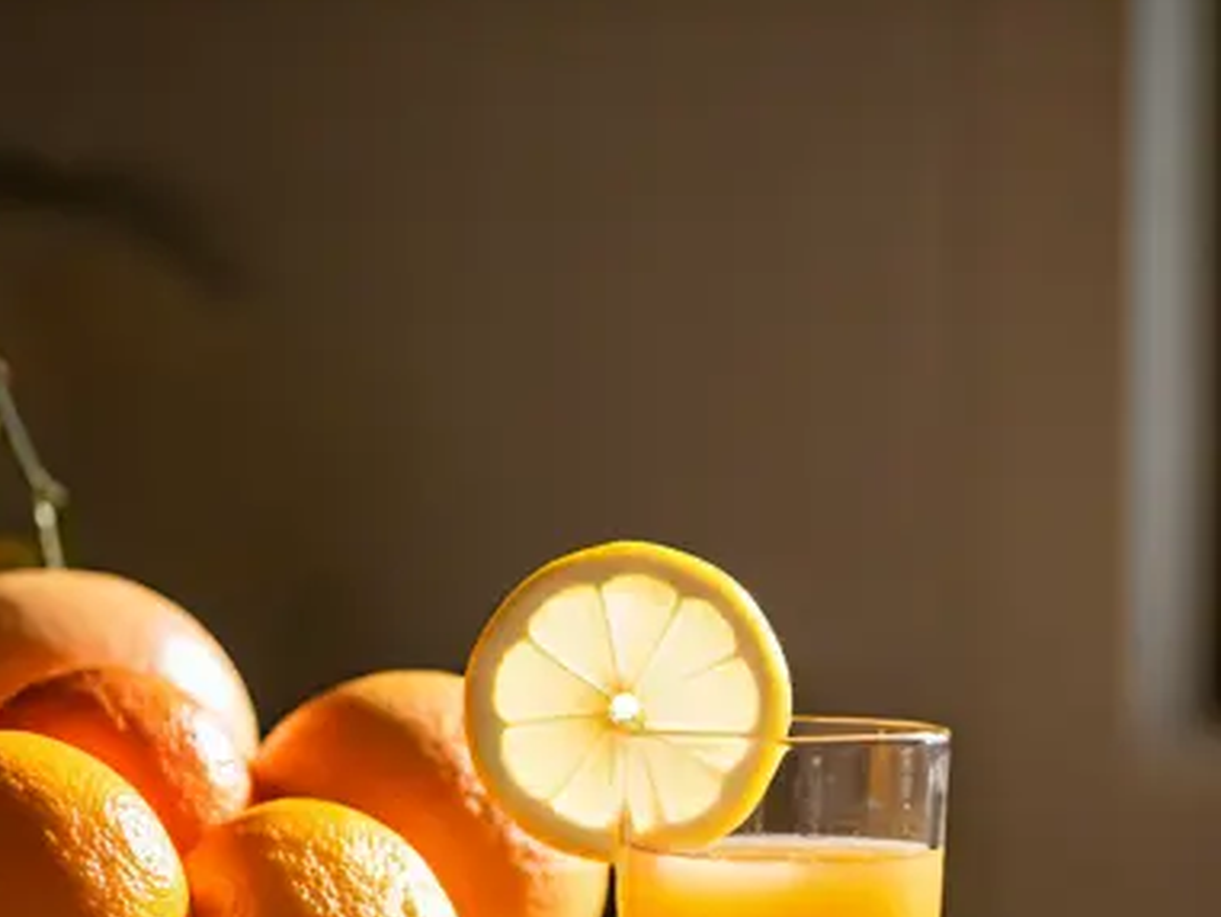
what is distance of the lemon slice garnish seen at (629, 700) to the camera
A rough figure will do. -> 89 cm from the camera.
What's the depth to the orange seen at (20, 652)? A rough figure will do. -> 98 cm, roughly.
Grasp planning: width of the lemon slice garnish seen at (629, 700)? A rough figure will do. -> That'd be about 6 cm.
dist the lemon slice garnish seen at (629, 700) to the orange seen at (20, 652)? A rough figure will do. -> Looks like 16 cm.
